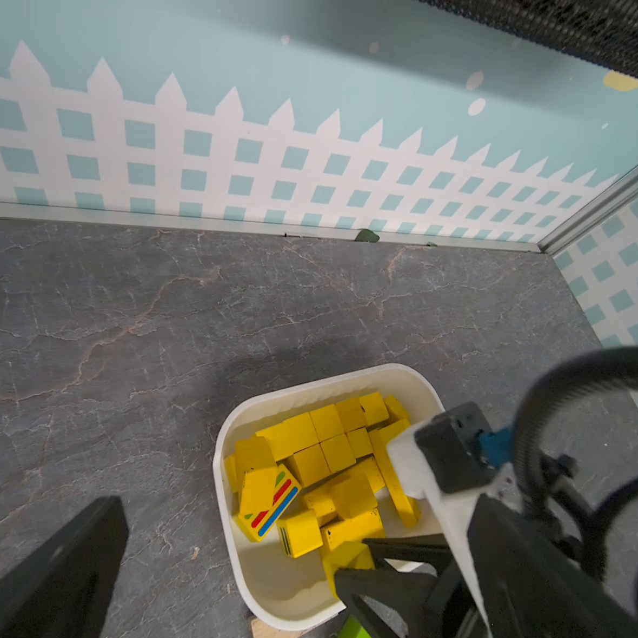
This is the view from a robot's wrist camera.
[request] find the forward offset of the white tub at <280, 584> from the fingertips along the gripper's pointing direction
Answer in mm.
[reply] 119 mm.
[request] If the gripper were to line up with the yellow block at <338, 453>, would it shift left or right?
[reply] Right.
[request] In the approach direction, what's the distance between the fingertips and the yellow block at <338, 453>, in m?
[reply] 0.200 m.
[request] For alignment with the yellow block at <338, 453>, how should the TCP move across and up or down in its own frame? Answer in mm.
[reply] Right by 44 mm / down by 189 mm.
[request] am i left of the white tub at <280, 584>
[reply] No.
